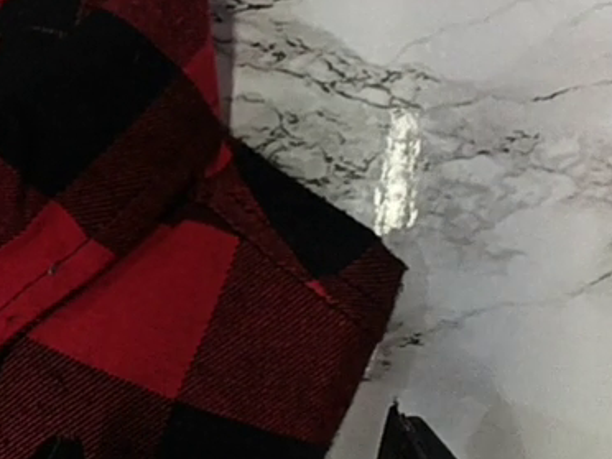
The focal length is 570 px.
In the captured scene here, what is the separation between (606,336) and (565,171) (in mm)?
40

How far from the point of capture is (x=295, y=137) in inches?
5.40

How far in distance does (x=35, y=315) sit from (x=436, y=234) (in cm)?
9.1

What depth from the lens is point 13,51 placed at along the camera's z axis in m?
0.117

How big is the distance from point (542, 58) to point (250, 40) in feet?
0.245

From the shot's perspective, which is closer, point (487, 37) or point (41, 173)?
point (41, 173)

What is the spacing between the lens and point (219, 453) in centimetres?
11.0

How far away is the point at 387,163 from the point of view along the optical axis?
0.133 meters

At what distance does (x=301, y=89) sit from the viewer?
13.8 centimetres

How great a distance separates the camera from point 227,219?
0.404 ft

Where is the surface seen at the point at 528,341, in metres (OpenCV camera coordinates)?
(0.052, 0.026, 0.124)

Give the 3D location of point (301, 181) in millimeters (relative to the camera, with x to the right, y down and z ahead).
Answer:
(-1, -11, 136)

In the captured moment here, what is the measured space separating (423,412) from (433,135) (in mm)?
64

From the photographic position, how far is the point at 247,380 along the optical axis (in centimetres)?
11.3

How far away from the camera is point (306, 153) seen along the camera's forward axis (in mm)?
136

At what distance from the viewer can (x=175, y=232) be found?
121 millimetres

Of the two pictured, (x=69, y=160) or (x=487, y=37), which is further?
(x=487, y=37)

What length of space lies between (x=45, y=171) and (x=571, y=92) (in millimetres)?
122

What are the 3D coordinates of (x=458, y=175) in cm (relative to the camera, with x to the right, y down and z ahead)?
(3.6, -1.2, 13.0)

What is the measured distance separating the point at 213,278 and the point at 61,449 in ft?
0.159
